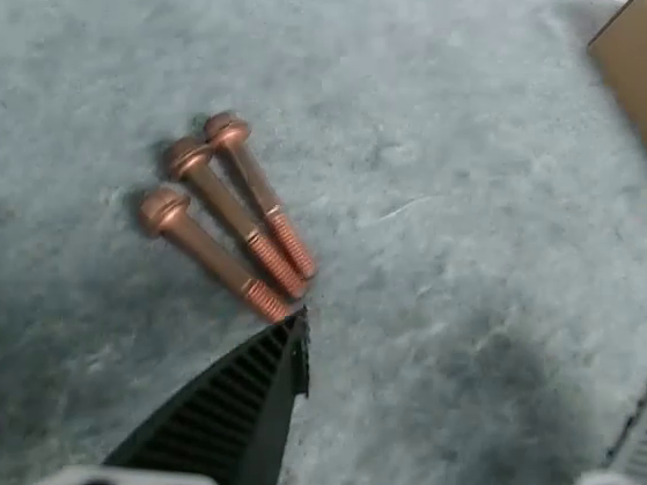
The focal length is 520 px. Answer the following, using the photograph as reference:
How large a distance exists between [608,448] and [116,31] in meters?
0.277

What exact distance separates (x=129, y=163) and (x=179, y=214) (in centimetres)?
3.7

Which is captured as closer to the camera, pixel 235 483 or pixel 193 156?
pixel 235 483

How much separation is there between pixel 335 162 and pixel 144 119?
8.4cm

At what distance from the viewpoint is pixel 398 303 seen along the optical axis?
0.213 meters

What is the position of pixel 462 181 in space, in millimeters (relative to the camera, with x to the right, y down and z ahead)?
(69, -30, 257)

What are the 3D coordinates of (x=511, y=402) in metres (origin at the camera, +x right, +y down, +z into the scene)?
(0.075, 0.064, 0.207)

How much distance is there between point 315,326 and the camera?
199 millimetres

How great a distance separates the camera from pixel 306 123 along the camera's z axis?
0.246 metres

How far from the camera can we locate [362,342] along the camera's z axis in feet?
0.660

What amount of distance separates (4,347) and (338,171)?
0.470ft

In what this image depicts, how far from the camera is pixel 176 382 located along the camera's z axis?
0.175 m

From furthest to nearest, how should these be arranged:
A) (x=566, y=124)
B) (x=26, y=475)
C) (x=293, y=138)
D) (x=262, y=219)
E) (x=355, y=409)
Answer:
(x=566, y=124) > (x=293, y=138) > (x=262, y=219) > (x=355, y=409) > (x=26, y=475)

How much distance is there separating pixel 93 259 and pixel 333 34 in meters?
0.174

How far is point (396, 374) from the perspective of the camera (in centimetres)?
19.9

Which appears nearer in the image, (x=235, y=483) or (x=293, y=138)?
(x=235, y=483)

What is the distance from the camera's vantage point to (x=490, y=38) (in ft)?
1.052

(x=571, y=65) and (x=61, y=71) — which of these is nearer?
(x=61, y=71)

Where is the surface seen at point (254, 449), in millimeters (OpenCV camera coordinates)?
(-12, 36, 91)

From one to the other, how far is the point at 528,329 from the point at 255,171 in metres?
0.135

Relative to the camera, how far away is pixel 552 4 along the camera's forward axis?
1.184 feet

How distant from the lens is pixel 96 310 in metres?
0.179

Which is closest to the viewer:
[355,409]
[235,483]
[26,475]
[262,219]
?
[235,483]
